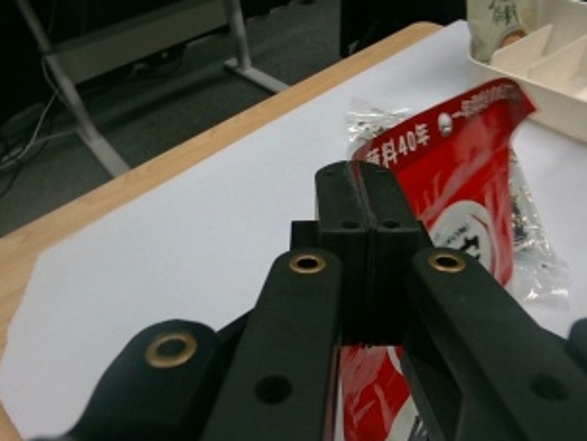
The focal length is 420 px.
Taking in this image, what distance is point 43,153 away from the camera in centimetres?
174.8

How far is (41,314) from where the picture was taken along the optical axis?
363 mm

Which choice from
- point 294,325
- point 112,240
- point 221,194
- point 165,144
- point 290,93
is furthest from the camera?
point 165,144

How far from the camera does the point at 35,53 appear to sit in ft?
5.43

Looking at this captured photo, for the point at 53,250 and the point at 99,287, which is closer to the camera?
the point at 99,287

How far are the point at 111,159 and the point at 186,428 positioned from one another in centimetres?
173.0

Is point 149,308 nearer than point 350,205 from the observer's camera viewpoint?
No

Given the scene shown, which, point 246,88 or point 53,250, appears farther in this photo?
point 246,88

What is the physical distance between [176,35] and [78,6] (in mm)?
376

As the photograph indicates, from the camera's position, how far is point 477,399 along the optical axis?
54mm

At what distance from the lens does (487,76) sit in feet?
1.59

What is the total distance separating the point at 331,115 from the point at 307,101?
0.218ft

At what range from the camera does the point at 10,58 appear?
1.76 metres

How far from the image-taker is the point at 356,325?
0.09 meters

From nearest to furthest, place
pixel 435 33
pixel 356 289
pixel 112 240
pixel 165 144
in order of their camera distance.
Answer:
1. pixel 356 289
2. pixel 112 240
3. pixel 435 33
4. pixel 165 144

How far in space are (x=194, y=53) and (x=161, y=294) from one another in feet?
7.17

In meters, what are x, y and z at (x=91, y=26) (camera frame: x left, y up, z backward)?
(0.795, 0.769, -1.705)

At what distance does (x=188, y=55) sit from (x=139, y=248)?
6.956ft

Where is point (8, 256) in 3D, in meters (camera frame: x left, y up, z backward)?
(0.284, -0.036, -0.440)

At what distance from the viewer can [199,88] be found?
6.620 feet

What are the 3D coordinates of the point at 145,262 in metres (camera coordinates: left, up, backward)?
(0.133, -0.038, -0.390)

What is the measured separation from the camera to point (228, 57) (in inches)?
87.25

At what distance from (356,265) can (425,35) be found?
72.5 centimetres
